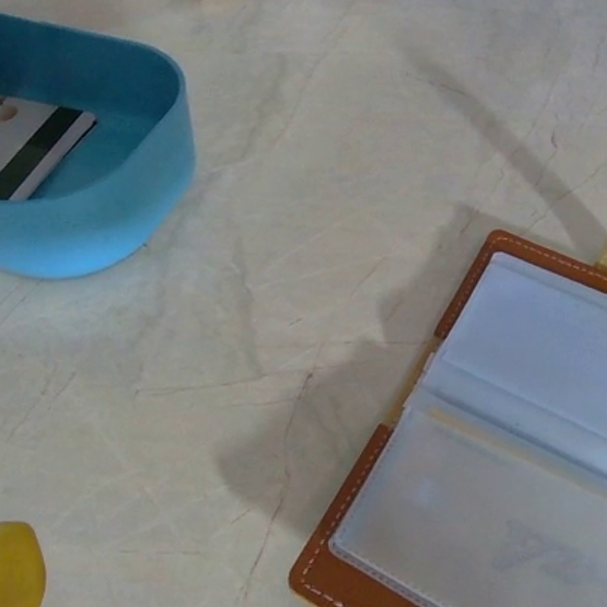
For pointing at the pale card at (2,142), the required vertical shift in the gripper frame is up.
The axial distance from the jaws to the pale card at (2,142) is 0.20 m.
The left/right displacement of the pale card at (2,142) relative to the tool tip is 0.15 m to the left.
